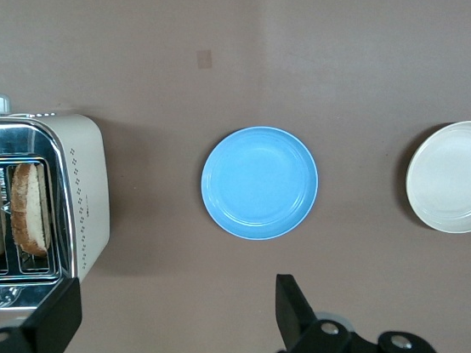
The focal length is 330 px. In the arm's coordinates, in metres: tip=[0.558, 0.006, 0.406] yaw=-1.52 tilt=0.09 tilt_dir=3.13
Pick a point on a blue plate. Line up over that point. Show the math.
Blue plate: pixel (260, 173)
Going straight down, the gripper lands at: (197, 151)
Gap right in the image ≈ 0.109 m
Gap up in the image ≈ -0.041 m
Image right, in the arm's axes = (cos(yaw), sin(yaw)) = (cos(-1.52), sin(-1.52)) = (0.051, -0.999)
Image up, in the arm's axes = (-sin(yaw), cos(yaw)) = (0.999, 0.051)
Move = gap right × image right + gap up × image up = 0.109 × (0.051, -0.999) + (-0.041) × (0.999, 0.051) = (-0.035, -0.111) m
New position = tip + move = (0.558, 0.006) + (-0.035, -0.111) = (0.523, -0.105) m
Distance to move = √((-0.035)² + (-0.111)²) = 0.116 m
Lined up to begin with (within 0.02 m)? 0.116 ≥ 0.02, so no
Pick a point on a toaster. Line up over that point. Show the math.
Toaster: pixel (61, 144)
Going straight down, the gripper lands at: (197, 151)
Gap right in the image ≈ -0.161 m
Gap up in the image ≈ 0.039 m
Image right, in the arm's axes = (cos(yaw), sin(yaw)) = (cos(-1.52), sin(-1.52)) = (0.051, -0.999)
Image up, in the arm's axes = (-sin(yaw), cos(yaw)) = (0.999, 0.051)
Move = gap right × image right + gap up × image up = -0.161 × (0.051, -0.999) + 0.039 × (0.999, 0.051) = (0.031, 0.163) m
New position = tip + move = (0.558, 0.006) + (0.031, 0.163) = (0.589, 0.169) m
Distance to move = √(0.031² + 0.163²) = 0.166 m
Lined up to begin with (within 0.02 m)? 0.166 ≥ 0.02, so no
